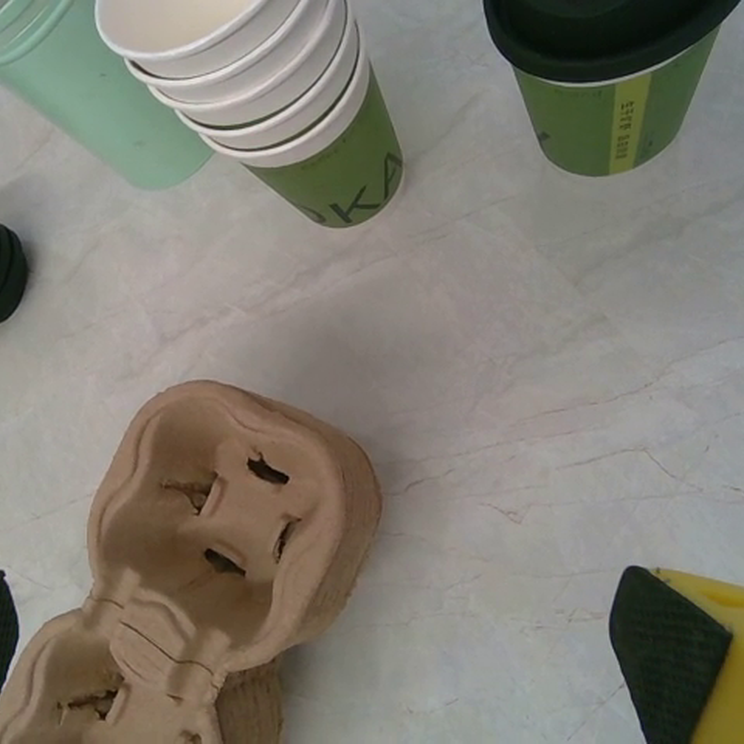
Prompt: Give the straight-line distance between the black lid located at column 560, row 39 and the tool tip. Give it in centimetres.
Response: 21.4 centimetres

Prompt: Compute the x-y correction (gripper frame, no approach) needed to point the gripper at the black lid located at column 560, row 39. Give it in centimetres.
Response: 8.8 centimetres right; 8.4 centimetres up

